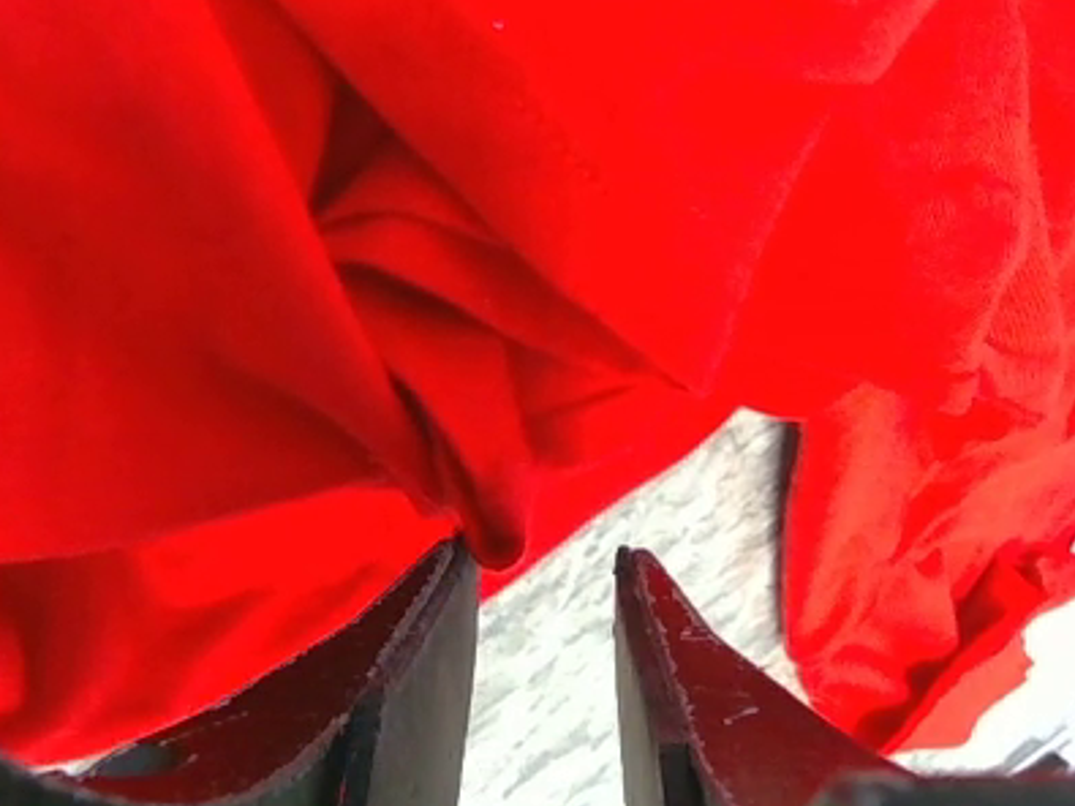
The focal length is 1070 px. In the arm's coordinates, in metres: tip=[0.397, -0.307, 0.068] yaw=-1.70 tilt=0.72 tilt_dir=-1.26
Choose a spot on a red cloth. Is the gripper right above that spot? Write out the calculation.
Red cloth: at (259, 186)
Where the gripper would land: (443, 476)
Gap right in the image ≈ -0.020 m
Gap up in the image ≈ 0.050 m
Image right, in the arm's axes = (cos(yaw), sin(yaw)) = (cos(-1.70), sin(-1.70)) = (-0.129, -0.992)
Image up, in the arm's axes = (-sin(yaw), cos(yaw)) = (0.992, -0.129)
Move = gap right × image right + gap up × image up = -0.020 × (-0.129, -0.992) + 0.050 × (0.992, -0.129) = (0.052, 0.013) m
New position = tip + move = (0.397, -0.307) + (0.052, 0.013) = (0.449, -0.294) m
Distance to move = √(0.052² + 0.013²) = 0.054 m
Lined up (within 0.02 m)? 0.054 ≥ 0.02, so no
